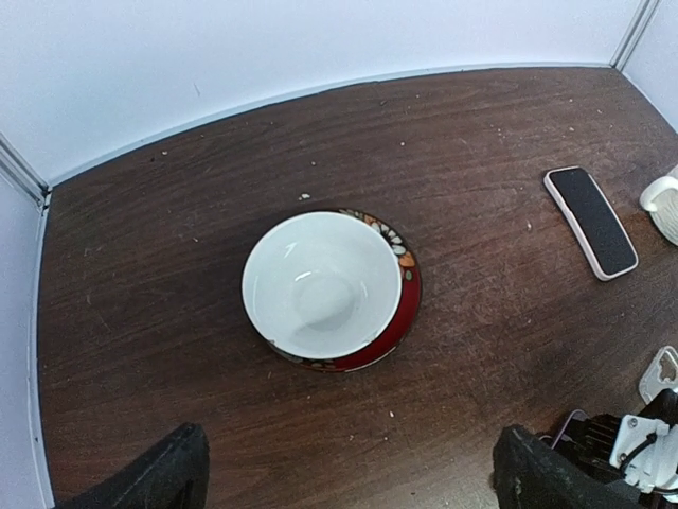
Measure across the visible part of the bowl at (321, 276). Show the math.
Actual size ≈ 11.7 cm
Edges: (242, 285), (400, 285)
Size in the image = 400 - 242 = 158 px
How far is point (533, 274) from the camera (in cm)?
33.9
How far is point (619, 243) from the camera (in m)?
0.34
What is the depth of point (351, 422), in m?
0.28
